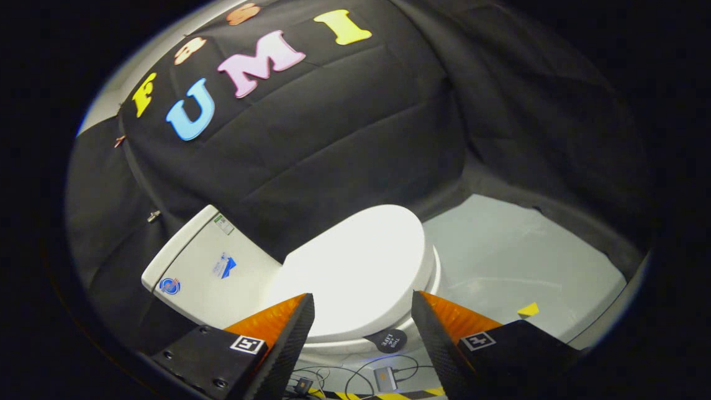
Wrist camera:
nearer of pixel x=197, y=256 and the white floor sheet at x=520, y=265: pixel x=197, y=256
pixel x=479, y=188 camera range (centimeters): 89.9
more distant of pixel x=427, y=186 / pixel x=371, y=81: pixel x=427, y=186
